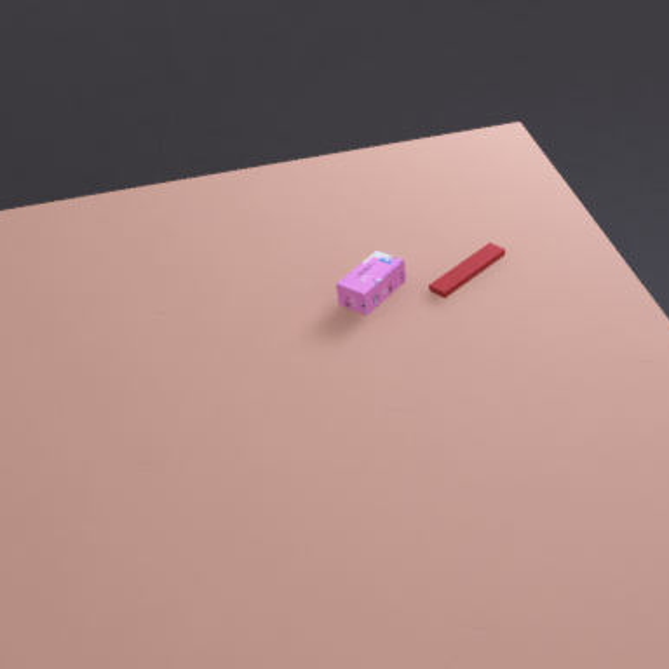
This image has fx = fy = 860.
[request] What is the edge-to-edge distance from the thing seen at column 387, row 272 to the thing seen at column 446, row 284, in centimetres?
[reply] 3.4 centimeters
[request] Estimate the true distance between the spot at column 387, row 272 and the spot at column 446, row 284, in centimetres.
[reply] 6.8 centimeters
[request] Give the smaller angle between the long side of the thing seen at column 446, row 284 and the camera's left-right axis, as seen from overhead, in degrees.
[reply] 43°
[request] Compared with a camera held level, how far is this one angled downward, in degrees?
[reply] 39°
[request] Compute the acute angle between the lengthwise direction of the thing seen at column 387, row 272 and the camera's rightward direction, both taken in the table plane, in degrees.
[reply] 51°
